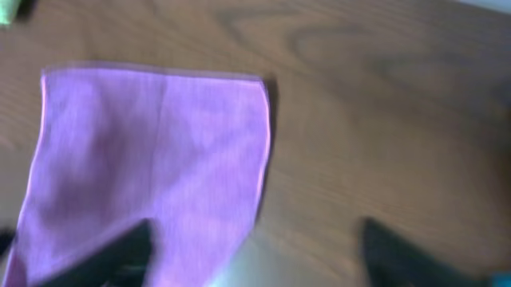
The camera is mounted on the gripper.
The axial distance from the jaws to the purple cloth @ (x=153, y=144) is 21.6 centimeters.
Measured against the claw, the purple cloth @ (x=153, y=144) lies left.
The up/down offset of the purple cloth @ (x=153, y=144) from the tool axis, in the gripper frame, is 6.4 centimeters down.
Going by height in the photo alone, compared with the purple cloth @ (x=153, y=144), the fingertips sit lower.
